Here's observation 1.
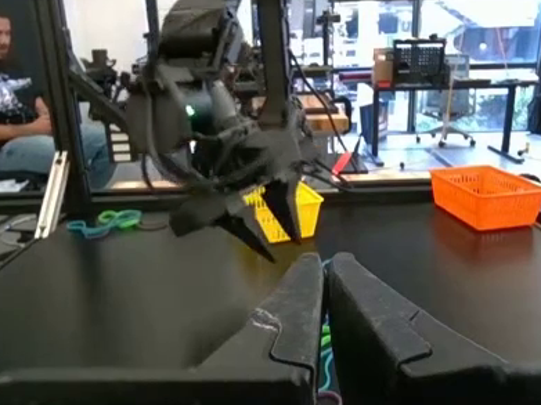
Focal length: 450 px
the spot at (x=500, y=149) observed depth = 11.8 feet
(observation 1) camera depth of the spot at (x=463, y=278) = 1.6 feet
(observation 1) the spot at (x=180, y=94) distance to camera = 1.3 feet
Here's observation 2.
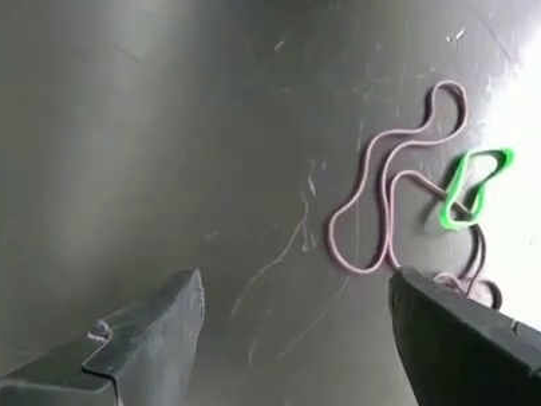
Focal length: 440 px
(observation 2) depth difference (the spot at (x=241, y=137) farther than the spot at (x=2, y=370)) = 0.2 feet
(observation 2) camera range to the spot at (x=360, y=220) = 0.8 feet
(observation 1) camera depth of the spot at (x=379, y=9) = 11.6 feet
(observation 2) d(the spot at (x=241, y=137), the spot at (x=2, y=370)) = 0.5 feet
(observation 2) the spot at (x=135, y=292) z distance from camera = 0.6 feet
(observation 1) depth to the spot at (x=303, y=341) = 0.2 feet
